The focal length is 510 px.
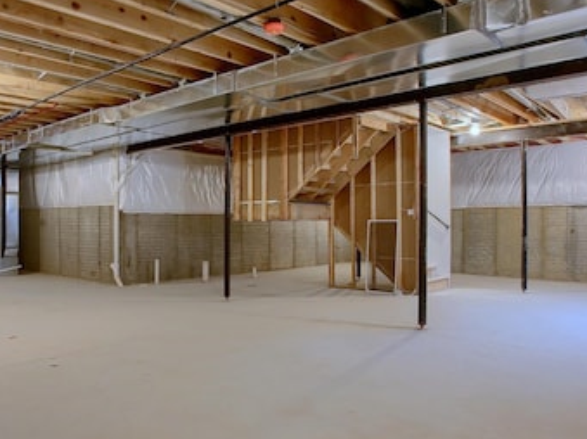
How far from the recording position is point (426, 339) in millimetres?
4264

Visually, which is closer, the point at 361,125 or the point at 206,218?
the point at 361,125

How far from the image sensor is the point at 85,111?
6324mm

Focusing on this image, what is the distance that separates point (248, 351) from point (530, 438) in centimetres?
203

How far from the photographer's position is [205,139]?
21.1ft

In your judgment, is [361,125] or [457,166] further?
[457,166]

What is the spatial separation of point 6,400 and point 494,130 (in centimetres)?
688

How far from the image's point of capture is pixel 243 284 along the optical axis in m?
7.90

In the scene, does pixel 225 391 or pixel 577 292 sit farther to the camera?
pixel 577 292

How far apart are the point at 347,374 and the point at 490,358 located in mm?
1158

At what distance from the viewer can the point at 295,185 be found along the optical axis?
6996 mm

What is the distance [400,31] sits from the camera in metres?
3.43

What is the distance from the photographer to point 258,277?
892cm

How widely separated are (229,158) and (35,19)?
2.92m

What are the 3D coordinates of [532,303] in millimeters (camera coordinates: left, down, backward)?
(-2879, 1023, -6235)

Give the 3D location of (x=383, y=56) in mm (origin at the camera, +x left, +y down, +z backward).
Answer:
(-621, -1139, -3590)

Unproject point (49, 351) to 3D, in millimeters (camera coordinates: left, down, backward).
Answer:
(1867, 1012, -3780)

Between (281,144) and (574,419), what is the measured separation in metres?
5.26

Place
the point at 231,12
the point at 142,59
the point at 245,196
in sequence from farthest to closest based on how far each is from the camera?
the point at 245,196 > the point at 142,59 > the point at 231,12

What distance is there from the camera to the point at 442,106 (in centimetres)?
619

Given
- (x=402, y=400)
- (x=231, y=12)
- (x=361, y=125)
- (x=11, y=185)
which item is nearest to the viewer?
(x=402, y=400)

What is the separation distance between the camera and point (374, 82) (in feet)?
14.6

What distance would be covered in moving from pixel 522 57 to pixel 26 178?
939cm
